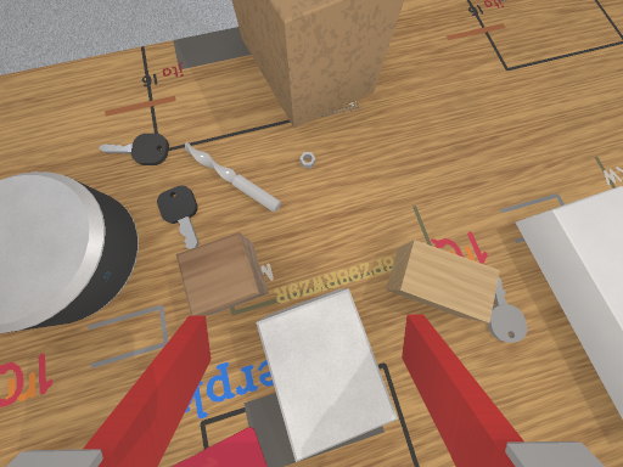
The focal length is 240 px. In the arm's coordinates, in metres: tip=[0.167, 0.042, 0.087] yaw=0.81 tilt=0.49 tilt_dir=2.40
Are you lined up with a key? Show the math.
Key: at (180, 212)
Spot straight below the gripper: (307, 335)
Offset right in the picture ≈ -0.084 m
Offset up in the picture ≈ 0.071 m
Picture right, in the arm's axes = (cos(yaw), sin(yaw)) = (cos(0.81), sin(0.81)) = (0.689, 0.724)
Picture up, in the arm's axes = (-sin(yaw), cos(yaw)) = (-0.724, 0.689)
Move = offset right · picture right + offset up · picture up = -0.084 · (0.689, 0.724) + 0.071 · (-0.724, 0.689) = (-0.109, -0.012) m
Target = tip + move = (0.167, 0.042) + (-0.109, -0.012) = (0.058, 0.030) m
Length of the move = √((-0.109)² + (-0.012)²) = 0.110 m
Lined up (within 0.02 m)? 0.110 ≥ 0.02, so no
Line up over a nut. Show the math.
Nut: at (307, 156)
Spot straight below the gripper: (307, 335)
Offset right in the picture ≈ 0.000 m
Offset up in the picture ≈ 0.113 m
Picture right, in the arm's axes = (cos(yaw), sin(yaw)) = (cos(0.81), sin(0.81)) = (0.689, 0.724)
Picture up, in the arm's axes = (-sin(yaw), cos(yaw)) = (-0.724, 0.689)
Move = offset right · picture right + offset up · picture up = 0.000 · (0.689, 0.724) + 0.113 · (-0.724, 0.689) = (-0.082, 0.078) m
Target = tip + move = (0.167, 0.042) + (-0.082, 0.078) = (0.085, 0.120) m
Length of the move = √((-0.082)² + 0.078²) = 0.113 m
Lined up before the move (within 0.02 m)? 0.113 ≥ 0.02, so no
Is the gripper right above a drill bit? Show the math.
Drill bit: at (235, 180)
Spot straight below the gripper: (307, 335)
Offset right in the picture ≈ -0.048 m
Offset up in the picture ≈ 0.091 m
Picture right, in the arm's axes = (cos(yaw), sin(yaw)) = (cos(0.81), sin(0.81)) = (0.689, 0.724)
Picture up, in the arm's axes = (-sin(yaw), cos(yaw)) = (-0.724, 0.689)
Move = offset right · picture right + offset up · picture up = -0.048 · (0.689, 0.724) + 0.091 · (-0.724, 0.689) = (-0.099, 0.028) m
Target = tip + move = (0.167, 0.042) + (-0.099, 0.028) = (0.068, 0.070) m
Length of the move = √((-0.099)² + 0.028²) = 0.103 m
Lined up (within 0.02 m)? 0.103 ≥ 0.02, so no
